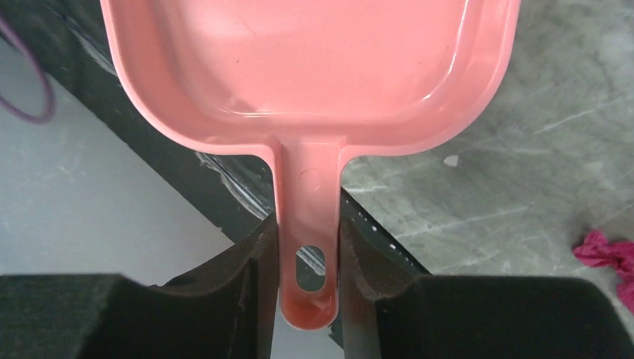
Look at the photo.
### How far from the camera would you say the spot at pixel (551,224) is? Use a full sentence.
The camera sees the spot at pixel (551,224) at a depth of 0.214 m.

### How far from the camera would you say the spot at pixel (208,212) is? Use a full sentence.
The camera sees the spot at pixel (208,212) at a depth of 0.295 m.

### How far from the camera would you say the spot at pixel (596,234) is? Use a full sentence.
The camera sees the spot at pixel (596,234) at a depth of 0.196 m.

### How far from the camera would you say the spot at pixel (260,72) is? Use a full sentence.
The camera sees the spot at pixel (260,72) at a depth of 0.130 m.

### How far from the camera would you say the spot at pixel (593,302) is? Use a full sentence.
The camera sees the spot at pixel (593,302) at a depth of 0.032 m.

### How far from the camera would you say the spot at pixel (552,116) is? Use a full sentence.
The camera sees the spot at pixel (552,116) at a depth of 0.188 m.

